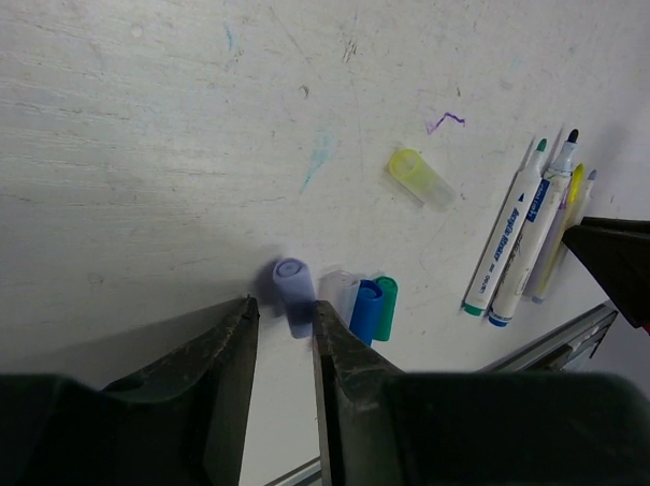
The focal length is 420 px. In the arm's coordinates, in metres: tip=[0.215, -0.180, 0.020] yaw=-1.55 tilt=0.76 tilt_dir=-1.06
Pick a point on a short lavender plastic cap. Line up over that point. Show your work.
Short lavender plastic cap: at (291, 288)
Going straight down, the gripper lands at: (278, 304)
Error right in the picture ≈ 0.005 m
Error up in the picture ≈ 0.007 m
Picture right, in the arm's axes = (cos(yaw), sin(yaw)) = (cos(-1.55), sin(-1.55)) = (0.021, -1.000)
Picture up, in the arm's axes = (-sin(yaw), cos(yaw)) = (1.000, 0.021)
Move = error right · picture right + error up · picture up = 0.005 · (0.021, -1.000) + 0.007 · (1.000, 0.021) = (0.007, -0.005) m
Goal = tip + move = (0.215, -0.180) + (0.007, -0.005) = (0.222, -0.185) m
Distance to move = √(0.007² + (-0.005)²) = 0.009 m
Already lined up (within 0.02 m)? 0.009 < 0.02, so yes
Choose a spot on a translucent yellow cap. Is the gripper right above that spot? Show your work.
Translucent yellow cap: at (422, 179)
Going straight down, the gripper lands at: (278, 304)
Error right in the picture ≈ 0.070 m
Error up in the picture ≈ 0.032 m
Picture right, in the arm's axes = (cos(yaw), sin(yaw)) = (cos(-1.55), sin(-1.55)) = (0.021, -1.000)
Picture up, in the arm's axes = (-sin(yaw), cos(yaw)) = (1.000, 0.021)
Move = error right · picture right + error up · picture up = 0.070 · (0.021, -1.000) + 0.032 · (1.000, 0.021) = (0.033, -0.069) m
Goal = tip + move = (0.215, -0.180) + (0.033, -0.069) = (0.248, -0.249) m
Distance to move = √(0.033² + (-0.069)²) = 0.076 m
Lined up (within 0.02 m)? 0.076 ≥ 0.02, so no
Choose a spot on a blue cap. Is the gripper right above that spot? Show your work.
Blue cap: at (364, 311)
Going straight down, the gripper lands at: (278, 304)
Error right in the picture ≈ 0.041 m
Error up in the picture ≈ -0.020 m
Picture right, in the arm's axes = (cos(yaw), sin(yaw)) = (cos(-1.55), sin(-1.55)) = (0.021, -1.000)
Picture up, in the arm's axes = (-sin(yaw), cos(yaw)) = (1.000, 0.021)
Move = error right · picture right + error up · picture up = 0.041 · (0.021, -1.000) + (-0.020) · (1.000, 0.021) = (-0.019, -0.041) m
Goal = tip + move = (0.215, -0.180) + (-0.019, -0.041) = (0.196, -0.221) m
Distance to move = √((-0.019)² + (-0.041)²) = 0.045 m
Lined up (within 0.02 m)? 0.045 ≥ 0.02, so no
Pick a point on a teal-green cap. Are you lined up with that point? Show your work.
Teal-green cap: at (386, 307)
Going straight down, the gripper lands at: (278, 304)
Error right in the picture ≈ 0.057 m
Error up in the picture ≈ -0.027 m
Picture right, in the arm's axes = (cos(yaw), sin(yaw)) = (cos(-1.55), sin(-1.55)) = (0.021, -1.000)
Picture up, in the arm's axes = (-sin(yaw), cos(yaw)) = (1.000, 0.021)
Move = error right · picture right + error up · picture up = 0.057 · (0.021, -1.000) + (-0.027) · (1.000, 0.021) = (-0.026, -0.058) m
Goal = tip + move = (0.215, -0.180) + (-0.026, -0.058) = (0.189, -0.238) m
Distance to move = √((-0.026)² + (-0.058)²) = 0.064 m
Lined up (within 0.02 m)? 0.064 ≥ 0.02, so no
